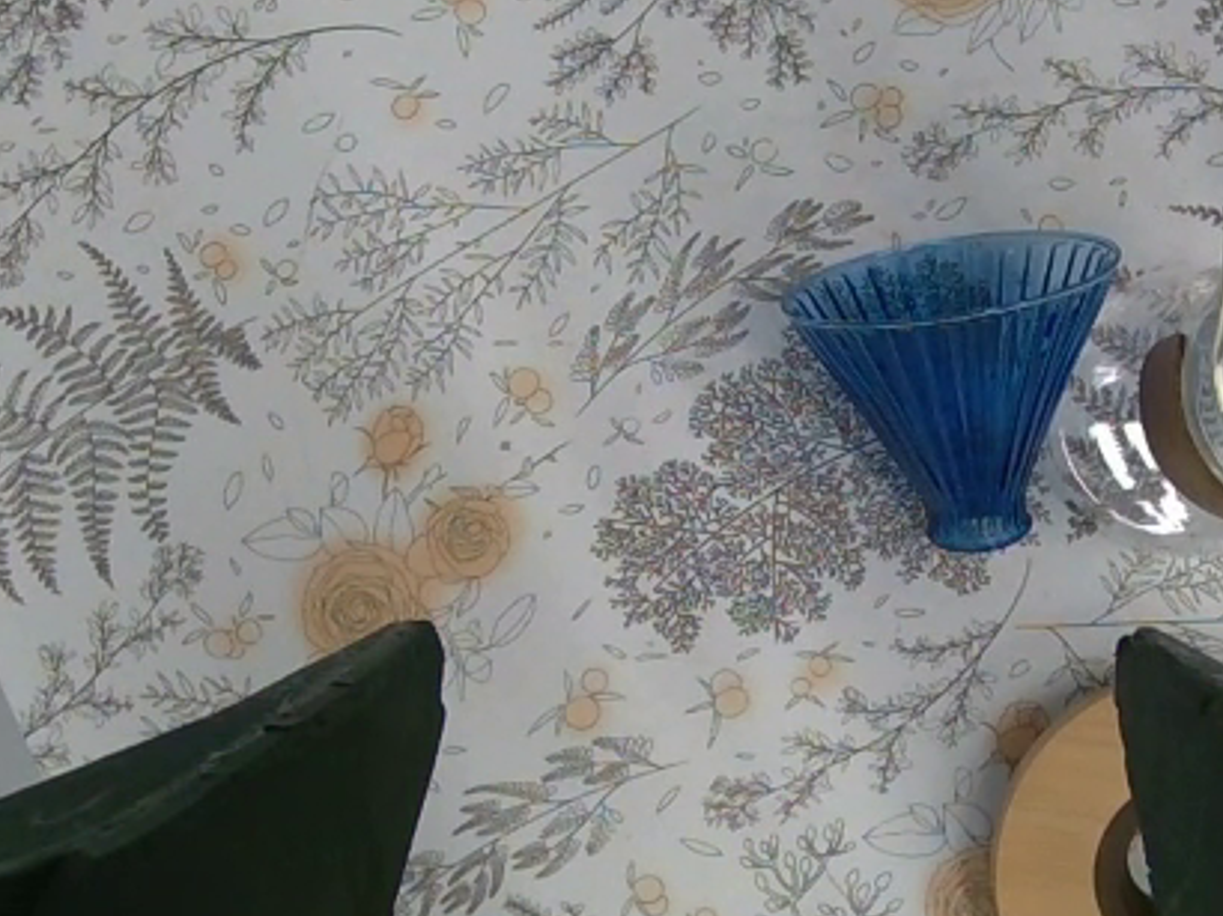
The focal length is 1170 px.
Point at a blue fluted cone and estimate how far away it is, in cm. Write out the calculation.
Location: (950, 341)
Edges: (788, 315), (1054, 403)
Size in pixels = √((1054 − 788)² + (403 − 315)²) = 280 px
Real size ≈ 7.6 cm
Distance = focal length × real size / size in pixels = 1170 × 7.6 / 280 = 31.8 cm
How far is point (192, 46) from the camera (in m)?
0.375
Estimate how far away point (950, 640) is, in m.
0.370
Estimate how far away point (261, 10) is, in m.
0.375
